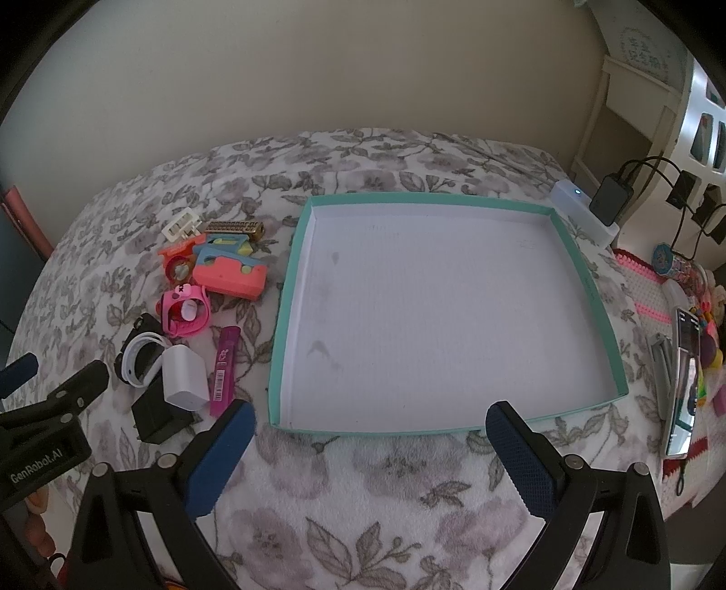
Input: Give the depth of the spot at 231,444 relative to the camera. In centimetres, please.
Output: Close to 8.1 cm.
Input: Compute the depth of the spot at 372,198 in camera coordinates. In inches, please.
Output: The spot at 372,198 sits about 11.0 in away.
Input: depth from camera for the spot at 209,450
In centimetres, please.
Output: About 6.8 cm from the camera.
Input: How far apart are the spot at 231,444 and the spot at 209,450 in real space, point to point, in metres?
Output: Roughly 0.013 m in a straight line.
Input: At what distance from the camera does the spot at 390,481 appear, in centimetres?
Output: Depth: 17.2 cm.
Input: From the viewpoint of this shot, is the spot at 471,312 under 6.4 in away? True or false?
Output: False.
